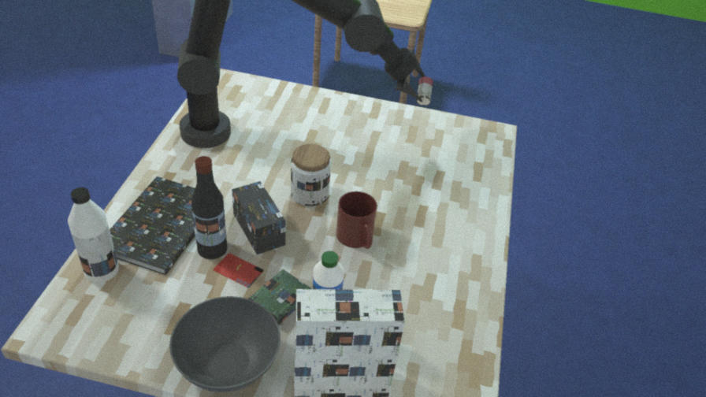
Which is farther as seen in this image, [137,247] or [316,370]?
[137,247]

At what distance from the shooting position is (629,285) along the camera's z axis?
2.237 meters

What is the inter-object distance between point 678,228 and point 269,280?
1817 millimetres

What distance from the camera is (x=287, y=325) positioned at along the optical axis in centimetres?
121.1

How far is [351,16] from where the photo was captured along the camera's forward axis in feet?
4.613

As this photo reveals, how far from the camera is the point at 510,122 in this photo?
9.444 feet

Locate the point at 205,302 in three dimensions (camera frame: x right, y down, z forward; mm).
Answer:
(-259, 182, 1153)

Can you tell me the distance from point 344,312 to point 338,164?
632 mm

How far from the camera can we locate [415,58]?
1529mm

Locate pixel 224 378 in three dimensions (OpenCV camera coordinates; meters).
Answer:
(-0.218, 0.306, 1.118)

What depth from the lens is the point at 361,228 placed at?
132.7 cm

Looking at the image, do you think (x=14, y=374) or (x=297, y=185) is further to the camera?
(x=14, y=374)

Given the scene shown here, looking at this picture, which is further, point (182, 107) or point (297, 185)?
point (182, 107)

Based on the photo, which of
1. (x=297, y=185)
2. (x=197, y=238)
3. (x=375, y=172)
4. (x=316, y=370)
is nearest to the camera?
(x=316, y=370)

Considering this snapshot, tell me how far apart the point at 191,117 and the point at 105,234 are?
1.441 ft

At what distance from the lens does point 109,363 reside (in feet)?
3.695

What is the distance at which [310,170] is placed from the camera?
4.499 feet

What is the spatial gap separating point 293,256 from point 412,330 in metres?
0.287

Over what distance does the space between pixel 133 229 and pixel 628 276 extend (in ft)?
5.545

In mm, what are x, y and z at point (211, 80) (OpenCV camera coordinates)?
(-311, -259, 1445)

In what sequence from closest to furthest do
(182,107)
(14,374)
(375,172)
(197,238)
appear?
(197,238) → (375,172) → (182,107) → (14,374)

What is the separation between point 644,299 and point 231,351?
5.180 ft

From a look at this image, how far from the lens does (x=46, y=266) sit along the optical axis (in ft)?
6.905
